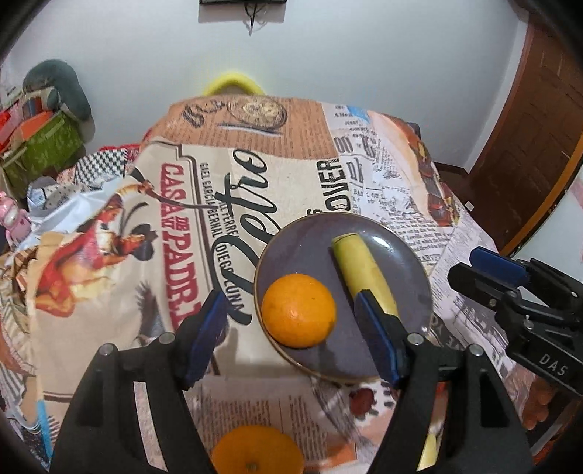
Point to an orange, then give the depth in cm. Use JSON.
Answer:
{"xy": [298, 311], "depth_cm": 16.4}

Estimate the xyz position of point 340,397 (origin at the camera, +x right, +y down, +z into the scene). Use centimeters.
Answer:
(4.3, 14.2, 16.1)

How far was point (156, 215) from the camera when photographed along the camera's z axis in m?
0.25

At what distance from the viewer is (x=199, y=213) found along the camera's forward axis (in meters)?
0.28

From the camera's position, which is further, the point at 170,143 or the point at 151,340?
the point at 170,143

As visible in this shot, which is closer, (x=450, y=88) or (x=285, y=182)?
(x=285, y=182)

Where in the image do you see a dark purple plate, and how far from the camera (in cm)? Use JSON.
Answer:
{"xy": [314, 240], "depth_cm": 25.3}

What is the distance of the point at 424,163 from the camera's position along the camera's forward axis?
430 mm

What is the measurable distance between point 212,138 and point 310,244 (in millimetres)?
256

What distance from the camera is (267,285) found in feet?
0.70

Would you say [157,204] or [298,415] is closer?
[298,415]

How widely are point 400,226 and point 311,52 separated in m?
1.09

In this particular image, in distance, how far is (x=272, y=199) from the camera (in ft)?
1.03

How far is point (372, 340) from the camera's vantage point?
82 mm

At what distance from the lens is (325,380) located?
171 mm

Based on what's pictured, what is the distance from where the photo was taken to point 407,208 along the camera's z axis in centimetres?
34.2

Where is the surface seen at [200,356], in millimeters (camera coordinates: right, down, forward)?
(-35, 46, 74)

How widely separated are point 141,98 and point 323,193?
47.73 inches

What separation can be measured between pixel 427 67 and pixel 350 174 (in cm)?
136.6
